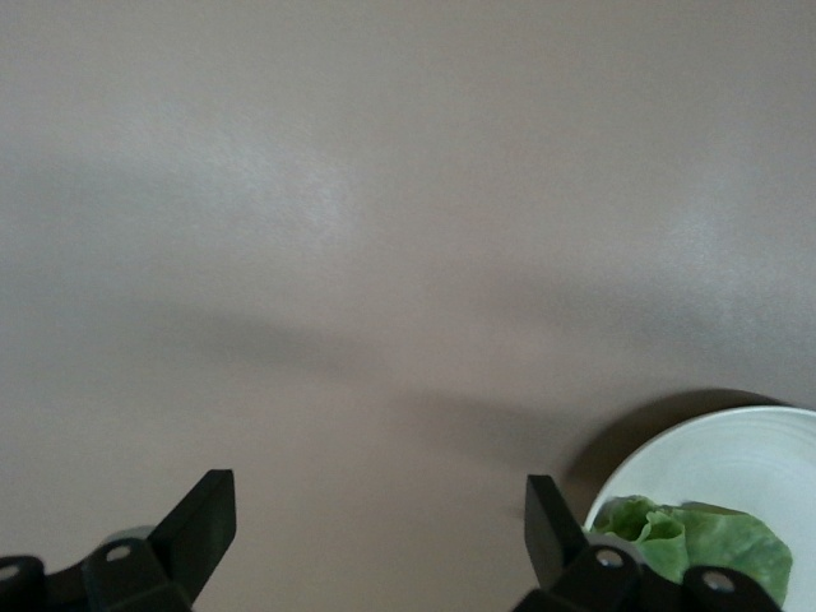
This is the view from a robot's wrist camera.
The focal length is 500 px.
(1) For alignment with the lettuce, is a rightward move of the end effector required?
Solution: Yes.
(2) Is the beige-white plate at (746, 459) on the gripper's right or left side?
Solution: Right.
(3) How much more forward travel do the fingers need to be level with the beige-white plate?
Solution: 12.3 centimetres.
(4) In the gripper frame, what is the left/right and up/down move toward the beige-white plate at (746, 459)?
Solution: Right: 20.8 centimetres; down: 3.6 centimetres.
